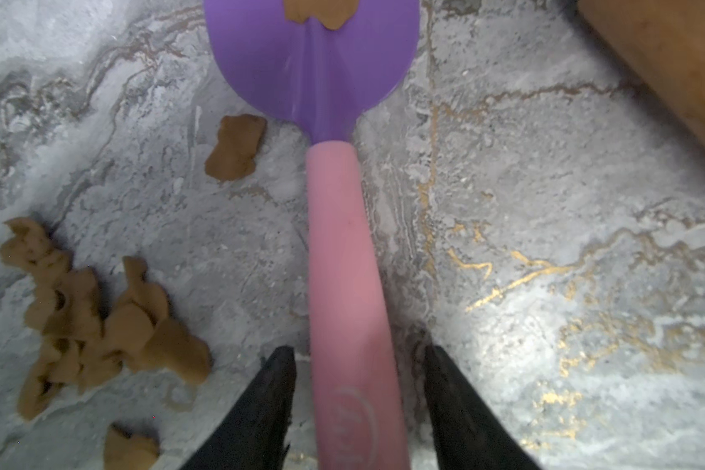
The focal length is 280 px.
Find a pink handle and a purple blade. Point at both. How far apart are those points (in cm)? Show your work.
Pink handle: pixel (344, 252), depth ≈ 8.0 cm
Purple blade: pixel (310, 66), depth ≈ 9.8 cm
Difference in the image plane ≈ 6.0 cm
Depth difference = 9.8 − 8.0 = 1.8 cm
Straight-line distance = √(difference in the image plane² + depth difference²) = √(6.0² + 1.8²) = 6.3 cm
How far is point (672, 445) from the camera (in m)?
0.09
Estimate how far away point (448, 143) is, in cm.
9.6
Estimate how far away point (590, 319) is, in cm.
9.0
